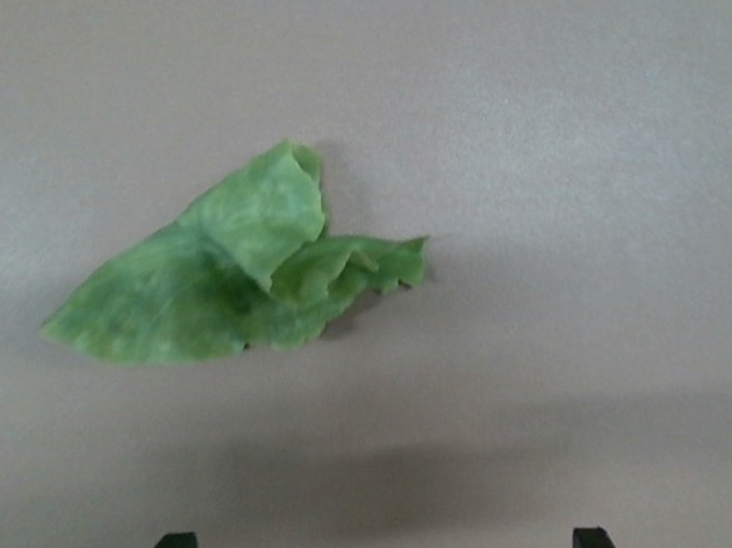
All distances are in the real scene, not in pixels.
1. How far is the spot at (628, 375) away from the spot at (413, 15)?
16.2 centimeters.
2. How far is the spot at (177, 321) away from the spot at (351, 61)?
11.9 centimeters.
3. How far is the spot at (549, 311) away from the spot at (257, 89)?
14.2 centimeters.
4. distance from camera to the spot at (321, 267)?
24.5 centimeters.
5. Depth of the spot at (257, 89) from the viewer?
25.1 centimeters.
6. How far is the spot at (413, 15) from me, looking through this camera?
24.2 centimeters.
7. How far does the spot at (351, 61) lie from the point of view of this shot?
24.6 centimeters.
